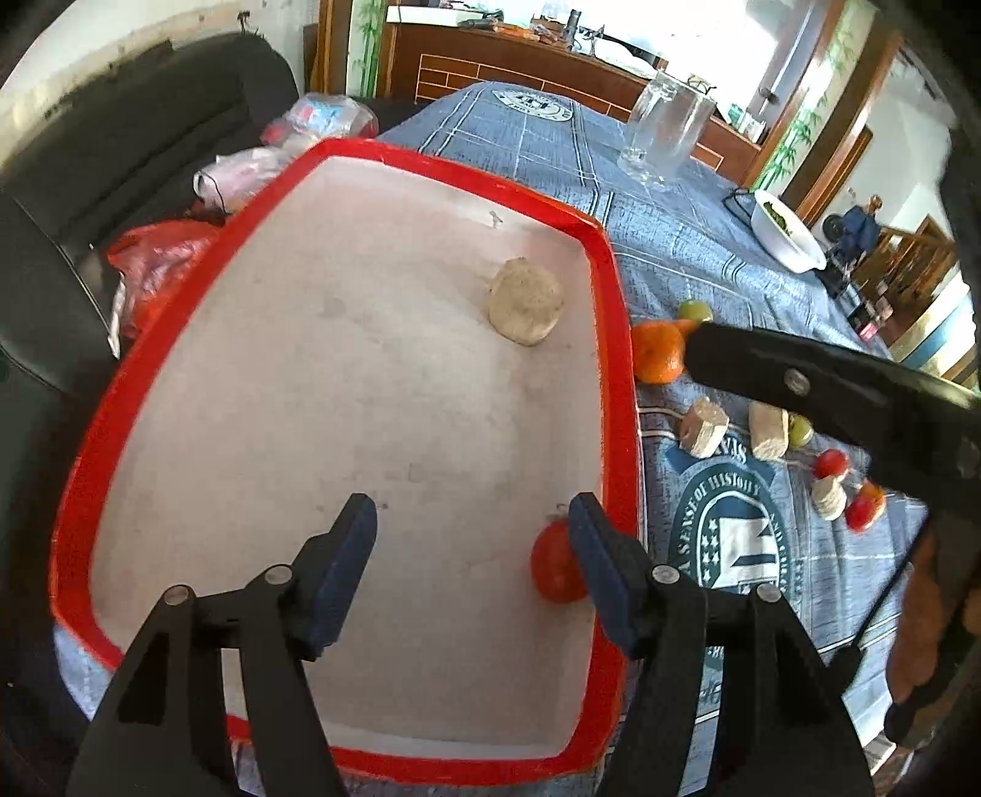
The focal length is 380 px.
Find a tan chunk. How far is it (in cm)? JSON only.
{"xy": [526, 301], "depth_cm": 16.8}
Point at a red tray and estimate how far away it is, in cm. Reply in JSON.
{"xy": [614, 368], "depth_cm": 17.6}
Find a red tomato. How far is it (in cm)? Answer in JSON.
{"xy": [555, 571], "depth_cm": 12.0}
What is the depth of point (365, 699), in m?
0.098
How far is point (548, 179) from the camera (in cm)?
30.7
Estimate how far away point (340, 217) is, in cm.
19.7
